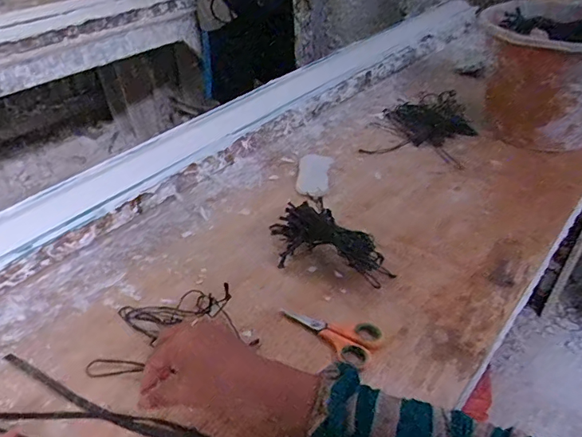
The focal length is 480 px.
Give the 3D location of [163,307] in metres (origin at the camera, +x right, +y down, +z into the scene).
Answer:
(-0.149, 0.104, 0.560)

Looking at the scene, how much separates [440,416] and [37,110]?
2425 millimetres

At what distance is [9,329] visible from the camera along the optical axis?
544 millimetres

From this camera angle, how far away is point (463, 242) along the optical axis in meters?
0.647

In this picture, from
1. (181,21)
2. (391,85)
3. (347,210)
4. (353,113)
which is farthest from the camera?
(181,21)

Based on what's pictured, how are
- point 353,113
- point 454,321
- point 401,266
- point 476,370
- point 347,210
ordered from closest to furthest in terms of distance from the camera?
point 476,370
point 454,321
point 401,266
point 347,210
point 353,113

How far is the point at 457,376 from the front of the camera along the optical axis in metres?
0.493

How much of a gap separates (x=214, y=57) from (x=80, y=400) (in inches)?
55.47

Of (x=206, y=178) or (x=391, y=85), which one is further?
(x=391, y=85)

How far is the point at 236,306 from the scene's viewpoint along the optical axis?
56.3 cm

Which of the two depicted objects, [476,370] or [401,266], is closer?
[476,370]

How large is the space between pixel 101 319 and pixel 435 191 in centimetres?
51.8

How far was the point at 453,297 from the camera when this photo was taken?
57.8 cm

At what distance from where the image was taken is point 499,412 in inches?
52.66

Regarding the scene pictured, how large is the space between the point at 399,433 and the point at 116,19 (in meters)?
1.474

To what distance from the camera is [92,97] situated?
2.404 metres

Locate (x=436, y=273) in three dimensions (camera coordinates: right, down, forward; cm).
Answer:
(18.4, 6.9, 60.7)

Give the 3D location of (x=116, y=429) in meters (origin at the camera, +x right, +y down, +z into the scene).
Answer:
(-0.163, 0.197, 0.448)

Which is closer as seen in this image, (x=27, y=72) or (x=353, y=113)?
(x=353, y=113)

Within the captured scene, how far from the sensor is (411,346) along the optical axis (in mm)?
521

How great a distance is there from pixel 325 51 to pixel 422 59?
111.7 centimetres

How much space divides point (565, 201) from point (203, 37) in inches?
47.74

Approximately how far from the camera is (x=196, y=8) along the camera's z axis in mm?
1552
